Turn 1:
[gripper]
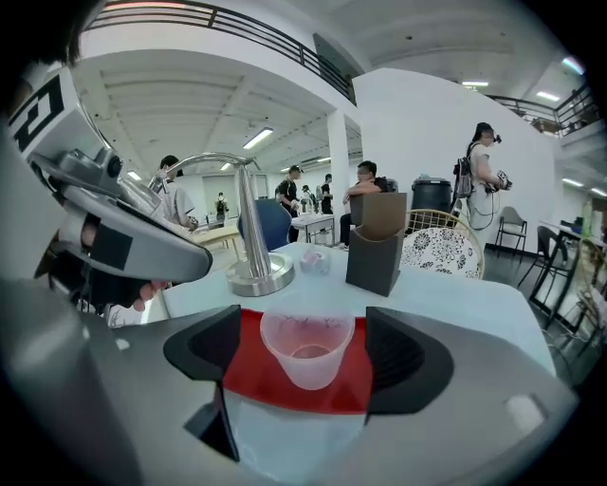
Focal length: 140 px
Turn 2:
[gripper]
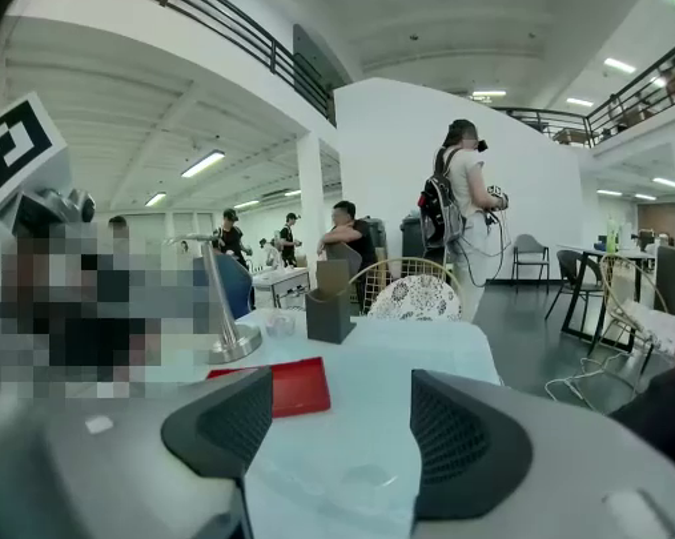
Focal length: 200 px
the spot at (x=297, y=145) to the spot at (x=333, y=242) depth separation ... 0.72 meters.
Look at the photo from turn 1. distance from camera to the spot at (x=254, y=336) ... 0.16 meters.
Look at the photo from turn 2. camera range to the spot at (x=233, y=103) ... 1.84 meters.
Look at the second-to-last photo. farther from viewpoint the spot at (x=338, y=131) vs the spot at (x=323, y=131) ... The spot at (x=323, y=131).
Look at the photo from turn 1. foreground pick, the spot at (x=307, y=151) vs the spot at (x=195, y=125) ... The spot at (x=195, y=125).
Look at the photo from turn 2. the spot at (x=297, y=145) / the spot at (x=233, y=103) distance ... 1.00 meters.
